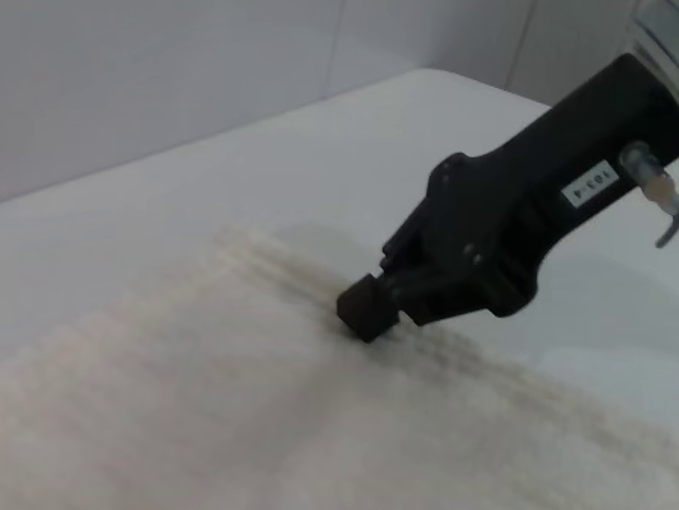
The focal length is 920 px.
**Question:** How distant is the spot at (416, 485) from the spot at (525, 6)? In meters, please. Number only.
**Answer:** 0.690

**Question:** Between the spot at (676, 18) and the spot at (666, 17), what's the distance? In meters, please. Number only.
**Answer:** 0.004

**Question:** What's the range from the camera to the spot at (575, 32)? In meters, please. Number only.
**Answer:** 0.939

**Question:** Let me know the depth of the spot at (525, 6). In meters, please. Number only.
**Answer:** 0.907

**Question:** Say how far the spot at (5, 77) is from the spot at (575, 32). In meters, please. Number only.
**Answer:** 0.669

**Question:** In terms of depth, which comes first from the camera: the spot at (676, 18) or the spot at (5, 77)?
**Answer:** spot at (676, 18)

